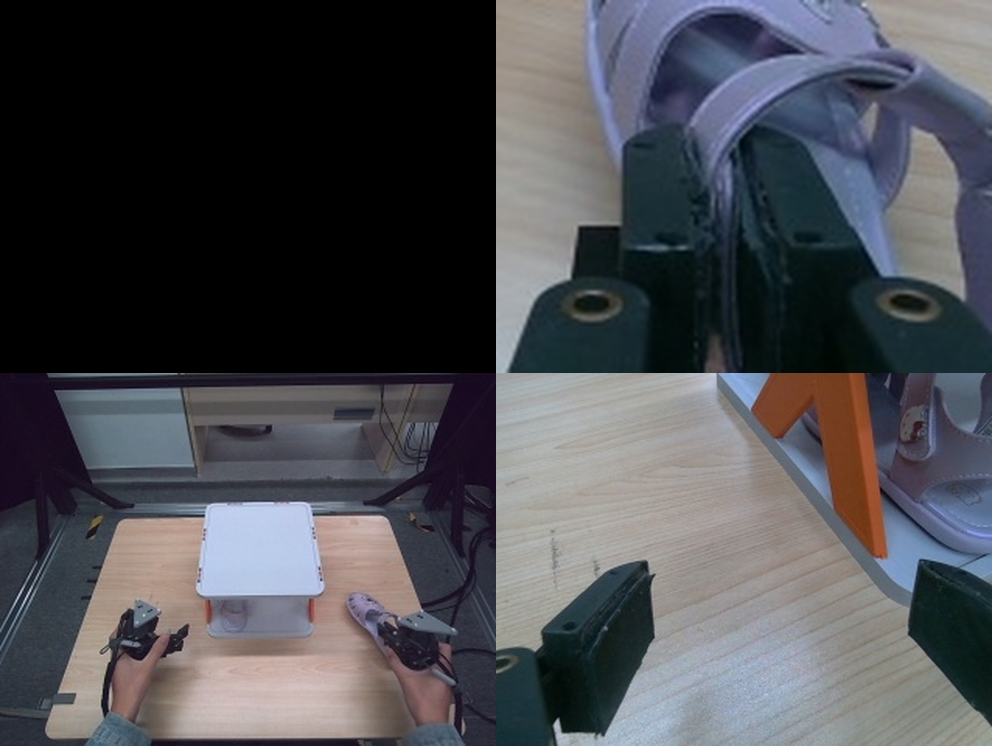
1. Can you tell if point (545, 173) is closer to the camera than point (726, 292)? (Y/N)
N.
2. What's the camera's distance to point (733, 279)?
Approx. 8.9 cm.
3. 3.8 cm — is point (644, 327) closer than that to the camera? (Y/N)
N.
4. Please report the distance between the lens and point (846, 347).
Approx. 7.4 cm.
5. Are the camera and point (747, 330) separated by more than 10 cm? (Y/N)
N.
